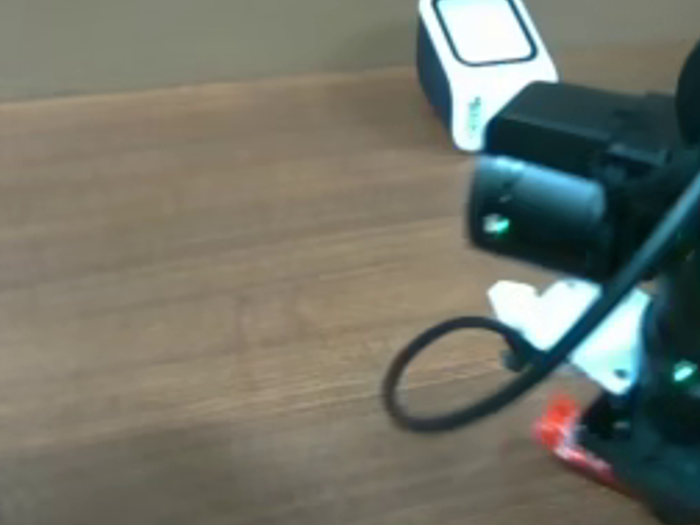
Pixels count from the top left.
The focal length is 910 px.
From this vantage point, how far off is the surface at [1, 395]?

~505 millimeters

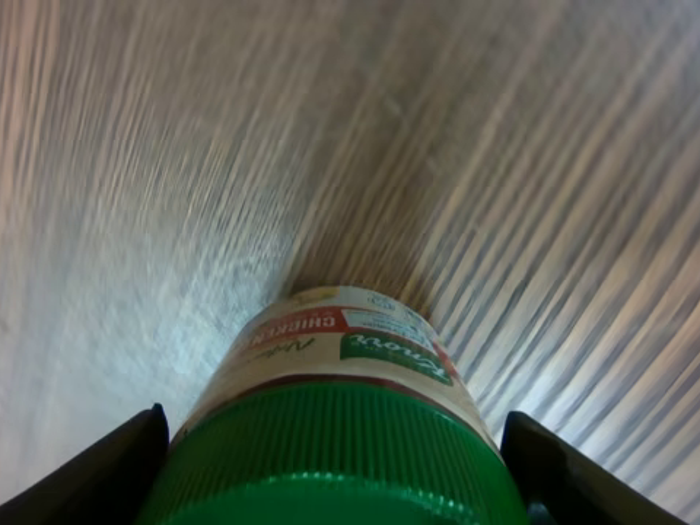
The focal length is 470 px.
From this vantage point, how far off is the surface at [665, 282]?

~132 millimeters

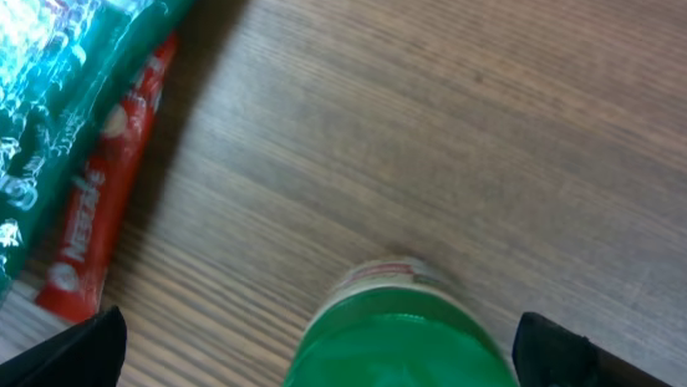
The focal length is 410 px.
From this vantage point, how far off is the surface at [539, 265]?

~178 millimeters

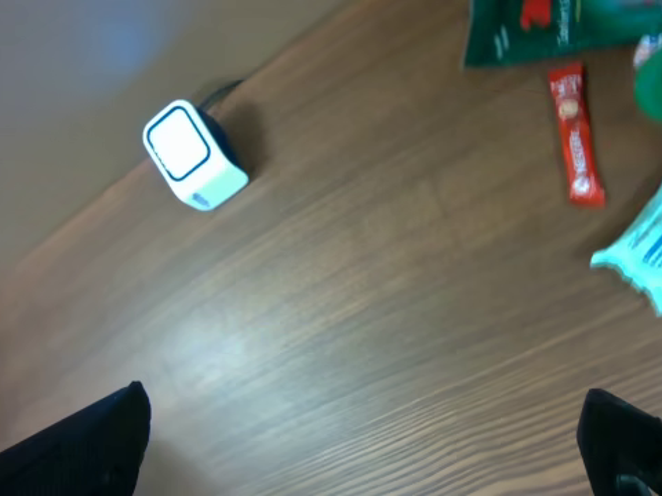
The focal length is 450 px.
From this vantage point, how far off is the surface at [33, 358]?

~775 millimeters

